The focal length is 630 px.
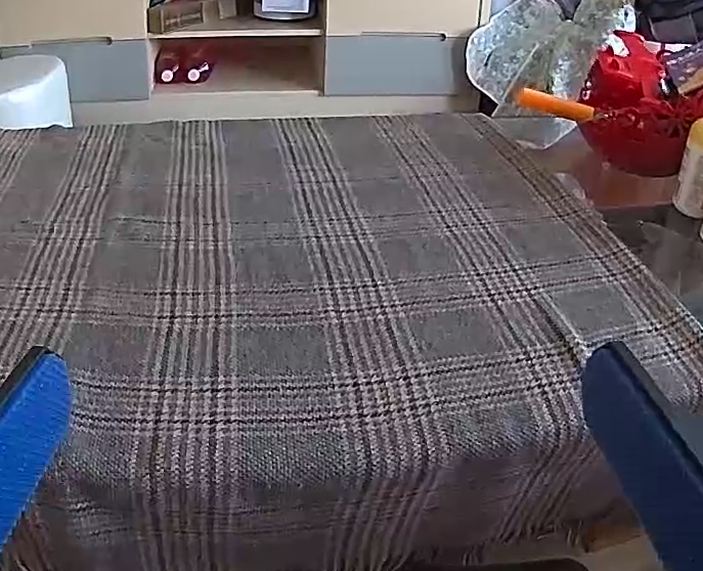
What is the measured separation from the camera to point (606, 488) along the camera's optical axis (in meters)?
0.436

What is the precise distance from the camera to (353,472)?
0.358 m

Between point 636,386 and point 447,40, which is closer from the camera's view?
point 636,386

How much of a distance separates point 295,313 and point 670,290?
32.7cm

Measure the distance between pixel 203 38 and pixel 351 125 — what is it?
3.585 ft

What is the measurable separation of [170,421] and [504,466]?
0.208 metres

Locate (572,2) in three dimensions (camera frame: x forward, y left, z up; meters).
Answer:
(1.840, -0.744, 0.906)

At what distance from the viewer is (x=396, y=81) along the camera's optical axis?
5.865 ft

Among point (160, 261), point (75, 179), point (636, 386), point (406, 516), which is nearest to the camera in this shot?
point (636, 386)

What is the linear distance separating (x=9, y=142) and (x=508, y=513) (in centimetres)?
68.0

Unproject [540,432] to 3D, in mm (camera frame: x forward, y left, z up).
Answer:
(379, -118, -95)

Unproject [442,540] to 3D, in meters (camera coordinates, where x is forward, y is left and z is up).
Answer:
(0.428, -0.066, -0.187)

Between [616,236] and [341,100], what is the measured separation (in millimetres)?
1346

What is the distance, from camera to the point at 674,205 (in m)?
0.633

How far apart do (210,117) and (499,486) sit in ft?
5.257

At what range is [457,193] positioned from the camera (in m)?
0.634

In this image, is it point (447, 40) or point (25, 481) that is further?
point (447, 40)

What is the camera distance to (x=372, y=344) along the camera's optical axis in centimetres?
44.3

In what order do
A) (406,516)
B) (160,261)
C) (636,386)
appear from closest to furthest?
(636,386) → (406,516) → (160,261)

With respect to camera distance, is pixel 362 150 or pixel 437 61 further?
pixel 437 61

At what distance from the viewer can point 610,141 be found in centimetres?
67.7

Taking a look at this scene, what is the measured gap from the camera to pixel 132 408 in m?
0.374

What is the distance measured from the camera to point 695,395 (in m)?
0.403
